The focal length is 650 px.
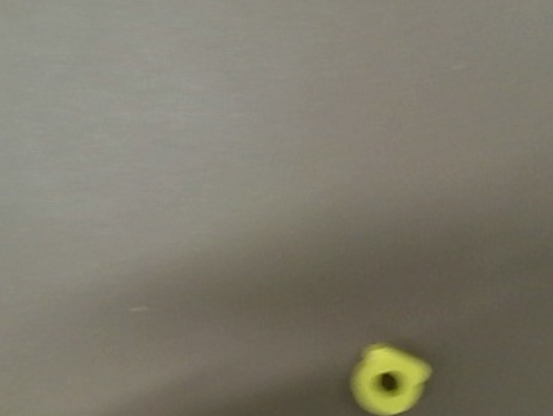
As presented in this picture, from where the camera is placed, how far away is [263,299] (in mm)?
262

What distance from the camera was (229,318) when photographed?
10.27 inches

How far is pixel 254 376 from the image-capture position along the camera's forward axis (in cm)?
26.3

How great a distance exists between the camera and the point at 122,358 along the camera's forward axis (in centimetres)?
25.7

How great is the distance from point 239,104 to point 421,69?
7.5 centimetres

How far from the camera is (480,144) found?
268 mm

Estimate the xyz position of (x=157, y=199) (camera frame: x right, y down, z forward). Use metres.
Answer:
(-0.047, -0.003, 0.256)

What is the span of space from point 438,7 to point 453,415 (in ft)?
0.552

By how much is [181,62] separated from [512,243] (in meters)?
0.154

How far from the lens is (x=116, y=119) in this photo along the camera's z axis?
0.254 metres

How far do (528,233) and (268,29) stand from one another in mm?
136

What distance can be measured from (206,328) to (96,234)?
0.058 meters

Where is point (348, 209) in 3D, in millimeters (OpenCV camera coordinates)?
(29, 1, 264)

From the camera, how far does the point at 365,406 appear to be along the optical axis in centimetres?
26.7

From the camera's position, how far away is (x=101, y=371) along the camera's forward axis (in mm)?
257

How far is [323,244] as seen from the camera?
10.36 inches

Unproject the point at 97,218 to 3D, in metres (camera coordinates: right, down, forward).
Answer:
(-0.071, 0.004, 0.255)

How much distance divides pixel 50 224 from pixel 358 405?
14.5 cm
